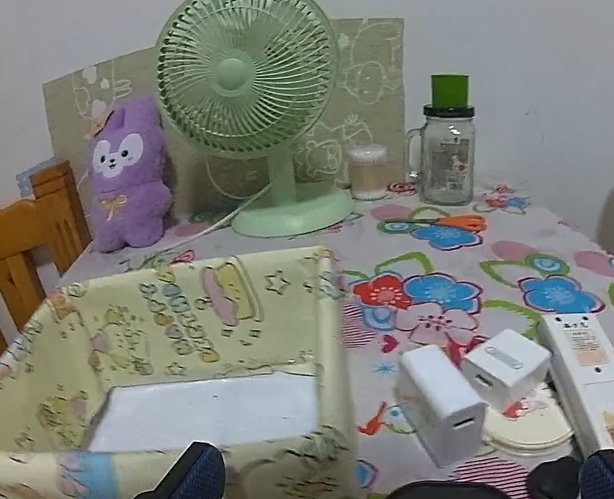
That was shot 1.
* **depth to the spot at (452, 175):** 56.4 centimeters
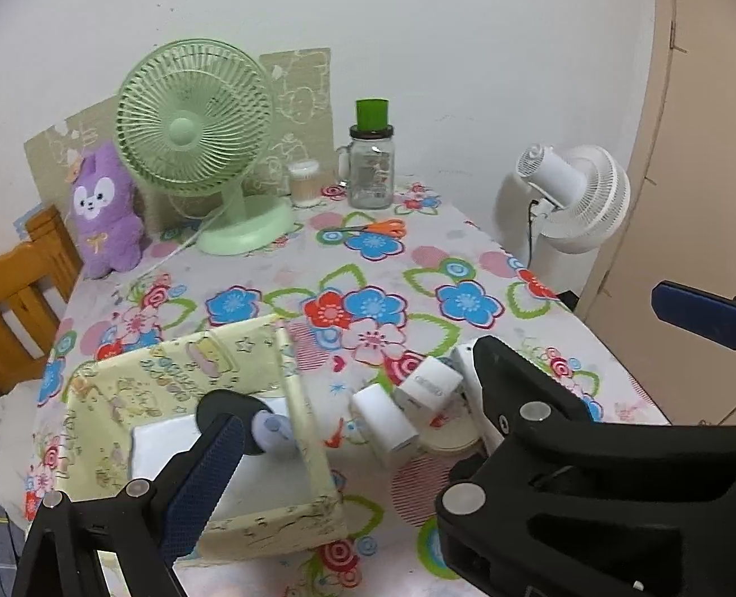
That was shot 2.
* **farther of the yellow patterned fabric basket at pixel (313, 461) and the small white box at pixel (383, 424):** The small white box
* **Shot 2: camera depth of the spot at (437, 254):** 48.1 centimeters
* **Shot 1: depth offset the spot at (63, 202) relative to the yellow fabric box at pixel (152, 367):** 34.0 centimeters
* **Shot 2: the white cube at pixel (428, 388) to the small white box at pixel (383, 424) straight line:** 5.5 centimeters
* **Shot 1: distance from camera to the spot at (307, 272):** 26.2 centimeters
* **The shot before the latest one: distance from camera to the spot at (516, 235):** 47.3 centimeters
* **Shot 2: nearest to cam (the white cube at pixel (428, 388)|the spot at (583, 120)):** The white cube at pixel (428, 388)
